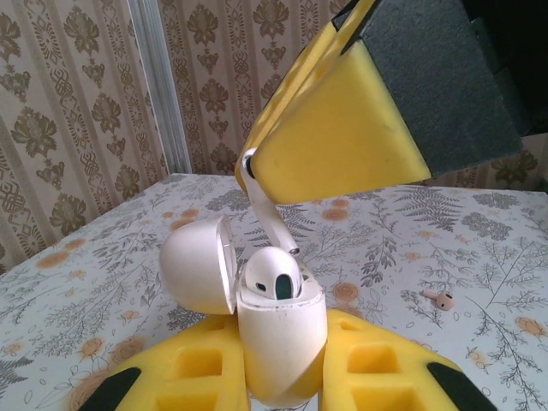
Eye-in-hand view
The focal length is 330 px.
What is the distance between the camera and the point at <508, 366>, in cm?
26.0
Quick one: depth of the charging case at pixel <278, 339>, in cm?
6.7
From the camera, how far is the tiny pale earbud at pixel <442, 299>, in cm?
31.6
